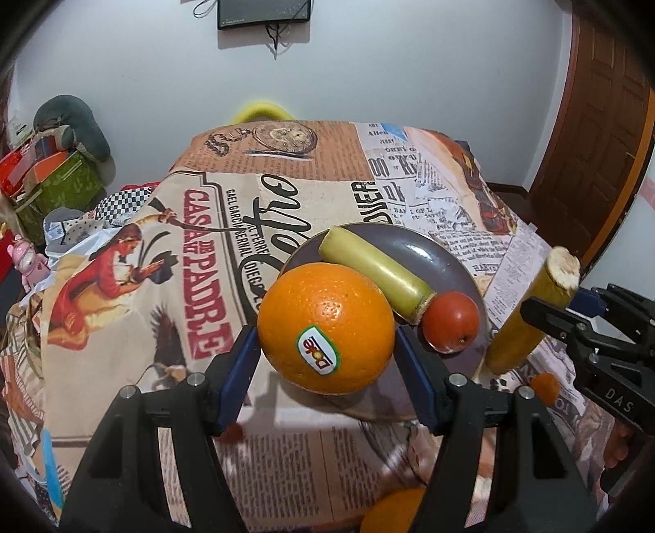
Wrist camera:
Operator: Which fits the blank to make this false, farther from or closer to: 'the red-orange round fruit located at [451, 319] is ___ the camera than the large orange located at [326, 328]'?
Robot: closer to
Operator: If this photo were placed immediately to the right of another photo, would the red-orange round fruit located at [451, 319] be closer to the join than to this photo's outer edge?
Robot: no
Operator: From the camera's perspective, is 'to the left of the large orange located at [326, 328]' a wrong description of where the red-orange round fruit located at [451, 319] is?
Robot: yes
